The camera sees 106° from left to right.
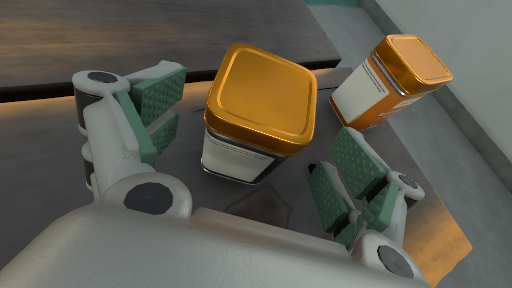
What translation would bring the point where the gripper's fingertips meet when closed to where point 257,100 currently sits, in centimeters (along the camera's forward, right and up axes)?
(0.5, 0.1, 2.4)

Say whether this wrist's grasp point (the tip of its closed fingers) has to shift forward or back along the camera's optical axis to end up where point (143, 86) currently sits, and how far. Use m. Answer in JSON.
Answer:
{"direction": "back", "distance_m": 0.054}

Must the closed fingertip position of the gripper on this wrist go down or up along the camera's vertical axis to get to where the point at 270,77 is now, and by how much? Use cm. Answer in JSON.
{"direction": "up", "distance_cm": 4.4}

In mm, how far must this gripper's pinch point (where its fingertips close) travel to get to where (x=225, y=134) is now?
21

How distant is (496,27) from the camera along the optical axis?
4.915 ft

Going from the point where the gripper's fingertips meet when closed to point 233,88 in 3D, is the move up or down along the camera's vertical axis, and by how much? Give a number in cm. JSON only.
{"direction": "up", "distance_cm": 3.2}

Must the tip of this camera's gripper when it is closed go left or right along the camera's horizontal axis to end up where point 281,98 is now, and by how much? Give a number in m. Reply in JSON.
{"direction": "right", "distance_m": 0.018}

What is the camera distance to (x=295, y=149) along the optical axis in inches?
5.26

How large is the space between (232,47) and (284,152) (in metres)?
0.088

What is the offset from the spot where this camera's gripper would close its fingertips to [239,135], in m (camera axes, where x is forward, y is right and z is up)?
(0.001, -0.011, 0.000)

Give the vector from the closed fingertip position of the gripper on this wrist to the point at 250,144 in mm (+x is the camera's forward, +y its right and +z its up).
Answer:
(8, -4, -6)

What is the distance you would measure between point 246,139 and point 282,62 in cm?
7.2

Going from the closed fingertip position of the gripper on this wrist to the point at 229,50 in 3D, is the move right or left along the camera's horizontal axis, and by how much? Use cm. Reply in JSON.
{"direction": "left", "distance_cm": 2.0}

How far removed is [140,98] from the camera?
7.5cm

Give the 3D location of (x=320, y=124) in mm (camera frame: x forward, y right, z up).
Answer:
(299, 99, 30)

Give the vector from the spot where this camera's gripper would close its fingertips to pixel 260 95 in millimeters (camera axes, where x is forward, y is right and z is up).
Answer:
(7, 3, 28)

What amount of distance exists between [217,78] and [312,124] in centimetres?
7.2

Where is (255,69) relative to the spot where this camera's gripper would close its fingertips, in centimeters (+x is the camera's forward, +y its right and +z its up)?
(1.7, 0.0, 5.0)

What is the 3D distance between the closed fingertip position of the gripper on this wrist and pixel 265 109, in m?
0.019

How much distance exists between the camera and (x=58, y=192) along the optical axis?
175 mm
